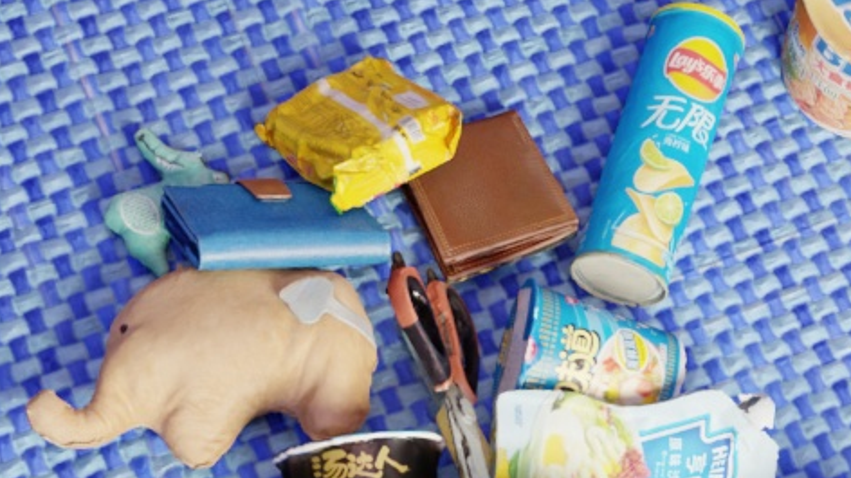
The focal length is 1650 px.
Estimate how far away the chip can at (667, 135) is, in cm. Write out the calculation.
Edge pixels: (705, 5), (611, 302)
True size across the line of sight ≈ 21.9 cm
Apparent size = √((705 − 611)² + (302 − 5)²) = 312 px
Depth = focal length × true size / apparent size = 1650 × 21.9 / 312 = 115.8 cm
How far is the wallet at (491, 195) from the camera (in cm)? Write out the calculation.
Edge pixels: (464, 123), (523, 257)
True size across the line of sight ≈ 10.2 cm
Apparent size = √((523 − 464)² + (257 − 123)²) = 146 px
Depth = focal length × true size / apparent size = 1650 × 10.2 / 146 = 115.3 cm
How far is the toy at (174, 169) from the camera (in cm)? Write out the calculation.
Edge pixels: (197, 153), (129, 255)
True size across the line of sight ≈ 8.4 cm
Apparent size = √((197 − 129)² + (255 − 153)²) = 123 px
Depth = focal length × true size / apparent size = 1650 × 8.4 / 123 = 112.7 cm
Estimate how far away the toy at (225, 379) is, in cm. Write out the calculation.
Edge pixels: (27, 403), (369, 408)
True size across the line of sight ≈ 22.3 cm
Apparent size = √((369 − 27)² + (408 − 403)²) = 342 px
Depth = focal length × true size / apparent size = 1650 × 22.3 / 342 = 107.6 cm
